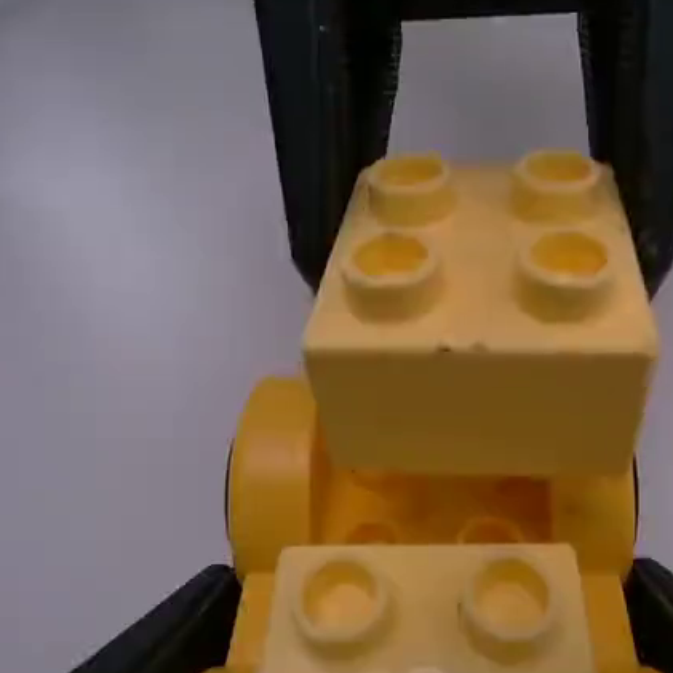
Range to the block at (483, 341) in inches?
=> around 2.3 inches
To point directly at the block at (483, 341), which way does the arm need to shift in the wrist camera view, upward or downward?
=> up
